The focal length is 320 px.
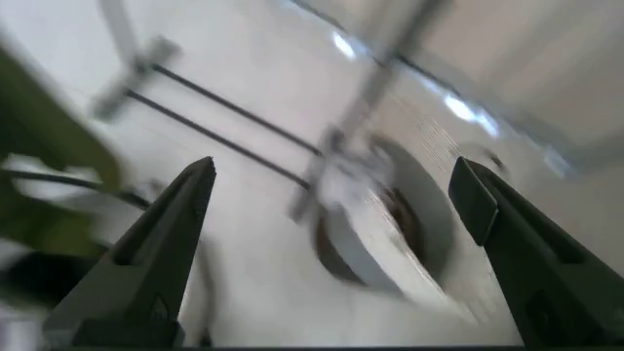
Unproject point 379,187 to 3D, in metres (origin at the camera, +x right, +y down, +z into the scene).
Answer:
(0.143, 0.021, 0.642)

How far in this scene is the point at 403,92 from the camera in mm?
1454

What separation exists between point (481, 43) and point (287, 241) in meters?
1.13

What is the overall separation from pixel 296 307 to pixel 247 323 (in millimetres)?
154

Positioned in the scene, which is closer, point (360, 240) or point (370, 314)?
point (360, 240)

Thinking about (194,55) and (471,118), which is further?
(471,118)

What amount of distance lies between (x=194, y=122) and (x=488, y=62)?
1.23 metres

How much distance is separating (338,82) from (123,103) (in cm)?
83.6

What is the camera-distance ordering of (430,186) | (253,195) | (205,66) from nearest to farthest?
(430,186) < (253,195) < (205,66)

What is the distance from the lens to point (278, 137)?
1.20 m

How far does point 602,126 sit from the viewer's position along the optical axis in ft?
4.44

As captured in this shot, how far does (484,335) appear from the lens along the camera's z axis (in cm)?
109.3

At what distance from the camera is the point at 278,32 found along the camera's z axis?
4.613 feet

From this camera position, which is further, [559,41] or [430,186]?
[559,41]

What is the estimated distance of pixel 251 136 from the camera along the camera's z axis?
3.842 feet

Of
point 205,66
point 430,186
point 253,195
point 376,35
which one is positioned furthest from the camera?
point 376,35

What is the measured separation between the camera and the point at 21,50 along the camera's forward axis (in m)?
1.08

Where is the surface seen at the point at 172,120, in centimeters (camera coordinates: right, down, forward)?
(-47.9, -20.0, 111.6)

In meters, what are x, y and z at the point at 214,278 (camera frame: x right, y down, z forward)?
(-0.286, 0.305, 0.960)

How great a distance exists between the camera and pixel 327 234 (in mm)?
959

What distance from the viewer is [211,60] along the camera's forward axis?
126.1cm

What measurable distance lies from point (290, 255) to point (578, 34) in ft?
4.17

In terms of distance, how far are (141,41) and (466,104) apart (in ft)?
4.67
